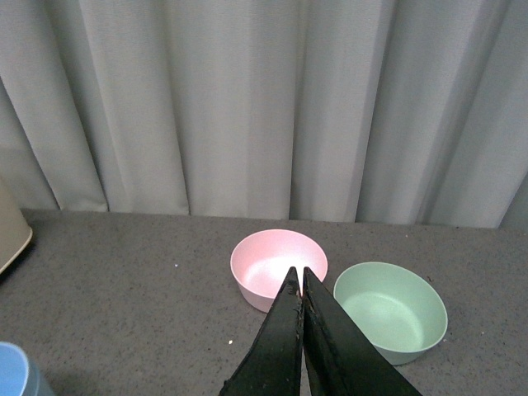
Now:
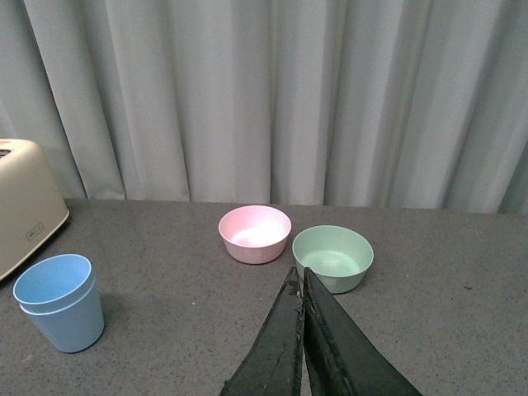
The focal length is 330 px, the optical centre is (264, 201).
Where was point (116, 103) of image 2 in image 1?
[91, 90]
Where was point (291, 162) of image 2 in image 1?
[319, 170]
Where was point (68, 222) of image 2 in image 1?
[32, 244]
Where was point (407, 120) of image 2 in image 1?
[468, 117]
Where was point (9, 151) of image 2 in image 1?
out of view
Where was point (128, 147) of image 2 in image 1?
[109, 147]
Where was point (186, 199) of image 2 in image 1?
[184, 212]
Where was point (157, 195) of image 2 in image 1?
[147, 208]
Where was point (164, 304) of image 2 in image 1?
[158, 383]
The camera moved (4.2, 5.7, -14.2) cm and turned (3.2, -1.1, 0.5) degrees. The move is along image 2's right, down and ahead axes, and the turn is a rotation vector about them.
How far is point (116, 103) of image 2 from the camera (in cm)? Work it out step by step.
Match in image 1: (91, 90)
Lens distortion: small
Without the rotation = (91, 90) rotated by (-3.2, 1.1, -0.5) degrees = (101, 113)
Disparity in x = 101 - 116 = -15 px
Pixels from centre = 101 - 264 = -163 px
Depth = (focal length * move right - pixels from centre * move ahead) / disparity = (330 * 4.2 - (-163) * (-14.2)) / (-15) = (1386 - 2314.6) / (-15) = -928.6 / (-15) = 61.9 cm
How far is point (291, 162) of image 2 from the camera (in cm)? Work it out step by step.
Match in image 1: (319, 170)
Lens distortion: small
Without the rotation = (319, 170) rotated by (-3.2, 1.1, -0.5) degrees = (325, 188)
Disparity in x = 325 - 291 = 34 px
Pixels from centre = 325 - 264 = 61 px
Depth = (focal length * move right - pixels from centre * move ahead) / disparity = (330 * 4.2 - 61 * (-14.2)) / 34 = (1386 - (-866.2)) / 34 = 2252.2 / 34 = 66.2 cm
